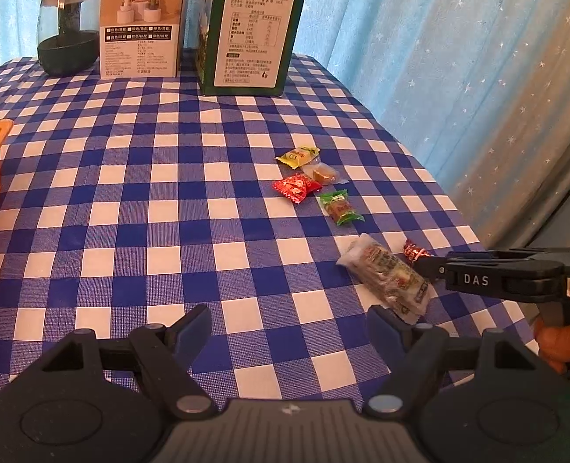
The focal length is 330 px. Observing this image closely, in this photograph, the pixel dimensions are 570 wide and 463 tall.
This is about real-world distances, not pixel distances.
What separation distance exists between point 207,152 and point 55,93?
1.003ft

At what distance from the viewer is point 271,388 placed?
202mm

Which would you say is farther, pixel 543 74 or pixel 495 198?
pixel 495 198

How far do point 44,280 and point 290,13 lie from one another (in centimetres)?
43.1

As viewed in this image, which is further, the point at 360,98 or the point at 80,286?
the point at 360,98

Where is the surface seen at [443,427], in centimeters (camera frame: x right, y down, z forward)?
(3.0, 3.7, 4.9)

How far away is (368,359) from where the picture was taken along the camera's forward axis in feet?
0.753

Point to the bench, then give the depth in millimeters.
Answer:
(132, 225), 265 millimeters

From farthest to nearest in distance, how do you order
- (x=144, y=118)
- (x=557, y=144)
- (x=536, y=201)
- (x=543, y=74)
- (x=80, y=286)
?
(x=536, y=201)
(x=557, y=144)
(x=543, y=74)
(x=144, y=118)
(x=80, y=286)

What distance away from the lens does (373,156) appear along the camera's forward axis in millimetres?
419

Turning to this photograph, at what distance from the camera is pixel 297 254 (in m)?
0.284

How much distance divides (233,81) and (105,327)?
376 millimetres

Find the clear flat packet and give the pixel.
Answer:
(386,276)

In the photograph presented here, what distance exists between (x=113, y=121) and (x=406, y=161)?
398mm

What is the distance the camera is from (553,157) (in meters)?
0.794

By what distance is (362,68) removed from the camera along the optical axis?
756 mm

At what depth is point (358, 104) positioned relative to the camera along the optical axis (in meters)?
0.524

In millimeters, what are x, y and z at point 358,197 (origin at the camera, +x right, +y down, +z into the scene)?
(82, -38, 357)

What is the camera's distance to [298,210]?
1.058ft
